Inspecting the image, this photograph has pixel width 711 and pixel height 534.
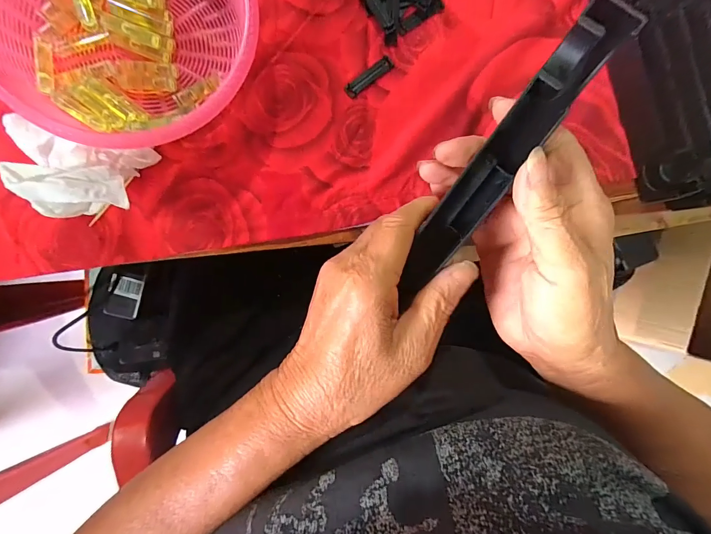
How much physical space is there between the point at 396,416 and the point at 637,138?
0.316 meters

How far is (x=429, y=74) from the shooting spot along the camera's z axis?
0.961 ft

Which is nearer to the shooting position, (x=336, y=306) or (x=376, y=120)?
(x=336, y=306)

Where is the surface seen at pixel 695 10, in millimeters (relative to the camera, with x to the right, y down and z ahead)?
(279, -211, 290)

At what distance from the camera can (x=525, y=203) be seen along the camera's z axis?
17.4 cm

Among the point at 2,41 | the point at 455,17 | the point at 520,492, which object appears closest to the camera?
the point at 520,492

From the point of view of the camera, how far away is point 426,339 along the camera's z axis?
0.191 meters

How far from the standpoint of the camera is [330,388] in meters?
0.183

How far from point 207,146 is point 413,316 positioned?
0.651ft

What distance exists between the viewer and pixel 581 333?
17.4 centimetres

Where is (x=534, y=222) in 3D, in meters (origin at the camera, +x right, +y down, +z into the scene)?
(0.087, -0.022, 0.172)

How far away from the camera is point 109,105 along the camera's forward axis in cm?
24.8

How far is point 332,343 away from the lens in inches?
7.31

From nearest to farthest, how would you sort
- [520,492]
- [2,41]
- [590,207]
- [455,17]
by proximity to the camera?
[520,492] < [590,207] < [2,41] < [455,17]

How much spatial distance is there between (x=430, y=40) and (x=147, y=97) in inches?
8.99

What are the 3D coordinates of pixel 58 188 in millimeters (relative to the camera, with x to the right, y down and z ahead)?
(-172, -46, 205)

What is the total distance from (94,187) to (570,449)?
30.8 centimetres

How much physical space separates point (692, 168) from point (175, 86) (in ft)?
1.398

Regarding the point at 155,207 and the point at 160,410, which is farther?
the point at 160,410

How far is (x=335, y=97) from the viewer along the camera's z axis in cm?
28.5

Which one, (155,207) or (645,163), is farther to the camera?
(645,163)

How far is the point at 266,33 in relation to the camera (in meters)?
0.272
